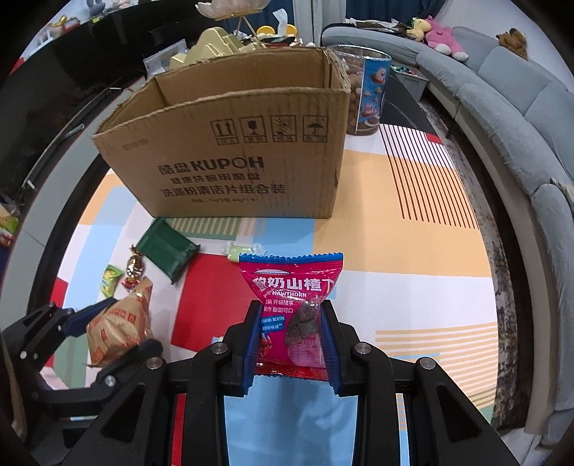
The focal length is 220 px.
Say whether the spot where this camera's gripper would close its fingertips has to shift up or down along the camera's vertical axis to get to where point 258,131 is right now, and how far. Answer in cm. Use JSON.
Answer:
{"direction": "up", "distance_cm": 11.8}

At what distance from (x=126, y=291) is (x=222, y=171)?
0.193 metres

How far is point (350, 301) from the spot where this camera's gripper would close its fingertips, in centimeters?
9.2

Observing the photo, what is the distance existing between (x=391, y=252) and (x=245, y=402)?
0.210m

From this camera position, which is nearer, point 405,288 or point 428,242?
point 405,288

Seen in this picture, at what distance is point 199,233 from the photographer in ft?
0.809

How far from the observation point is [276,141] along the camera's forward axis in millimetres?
148

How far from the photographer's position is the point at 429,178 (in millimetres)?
272

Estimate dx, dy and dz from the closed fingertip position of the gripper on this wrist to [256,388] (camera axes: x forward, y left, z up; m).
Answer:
(0.038, 0.031, -0.090)

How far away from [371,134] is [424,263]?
0.771 feet

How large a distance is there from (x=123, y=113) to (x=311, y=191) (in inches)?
9.20

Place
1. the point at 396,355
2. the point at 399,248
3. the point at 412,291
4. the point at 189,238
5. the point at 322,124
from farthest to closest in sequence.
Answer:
the point at 189,238
the point at 399,248
the point at 412,291
the point at 396,355
the point at 322,124

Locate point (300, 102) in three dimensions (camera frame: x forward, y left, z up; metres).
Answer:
(0.117, -0.006, 0.090)

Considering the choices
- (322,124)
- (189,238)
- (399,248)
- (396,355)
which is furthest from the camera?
(189,238)

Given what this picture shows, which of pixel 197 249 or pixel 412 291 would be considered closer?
pixel 412 291

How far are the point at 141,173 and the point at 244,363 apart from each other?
20.6 cm

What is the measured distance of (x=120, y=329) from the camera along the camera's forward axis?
101 millimetres

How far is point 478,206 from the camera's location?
28.12 inches

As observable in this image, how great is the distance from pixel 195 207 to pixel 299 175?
0.416 ft

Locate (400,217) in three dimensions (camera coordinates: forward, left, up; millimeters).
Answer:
(242, -133, 36)

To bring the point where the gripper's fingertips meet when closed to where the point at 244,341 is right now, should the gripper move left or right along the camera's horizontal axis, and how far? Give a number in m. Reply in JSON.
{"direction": "left", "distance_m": 0.020}

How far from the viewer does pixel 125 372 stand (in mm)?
86

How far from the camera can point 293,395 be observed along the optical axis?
16.2 cm

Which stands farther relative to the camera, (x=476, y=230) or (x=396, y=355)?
(x=476, y=230)

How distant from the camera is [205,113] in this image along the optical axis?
124 millimetres

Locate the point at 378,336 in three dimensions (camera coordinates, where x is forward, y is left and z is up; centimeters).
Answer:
(18.2, -8.2, -8.3)

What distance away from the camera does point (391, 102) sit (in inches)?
15.26
